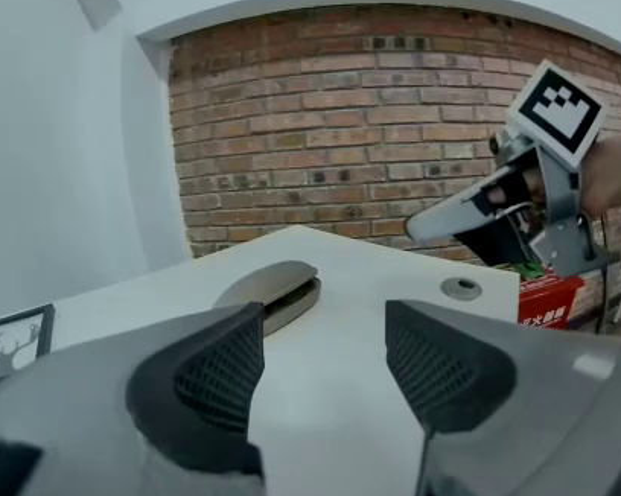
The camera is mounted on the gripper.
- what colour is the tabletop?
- white
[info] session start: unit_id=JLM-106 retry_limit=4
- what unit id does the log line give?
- the unit id is JLM-106.
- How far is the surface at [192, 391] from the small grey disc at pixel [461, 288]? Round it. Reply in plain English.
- They're about 39 cm apart.
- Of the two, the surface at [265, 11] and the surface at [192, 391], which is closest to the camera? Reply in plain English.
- the surface at [192, 391]
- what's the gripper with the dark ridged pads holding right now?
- it isn't holding anything, its jaws are open and empty.
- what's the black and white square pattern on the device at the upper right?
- it looks like a fiducial marker, the kind used for tracking.
